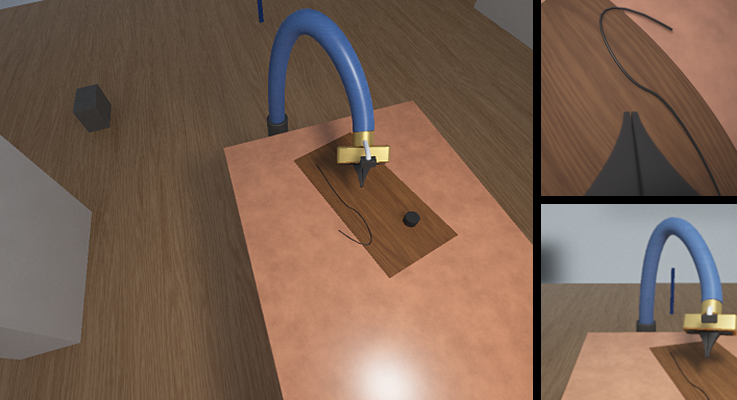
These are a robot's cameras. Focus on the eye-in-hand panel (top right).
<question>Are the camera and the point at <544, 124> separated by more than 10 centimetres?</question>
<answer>yes</answer>
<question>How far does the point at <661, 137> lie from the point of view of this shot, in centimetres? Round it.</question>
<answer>approximately 18 centimetres</answer>
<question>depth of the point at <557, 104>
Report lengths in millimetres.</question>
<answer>approximately 177 millimetres</answer>
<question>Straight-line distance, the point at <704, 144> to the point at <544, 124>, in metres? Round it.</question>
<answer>approximately 0.21 metres</answer>
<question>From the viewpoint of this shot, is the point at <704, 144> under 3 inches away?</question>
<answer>no</answer>
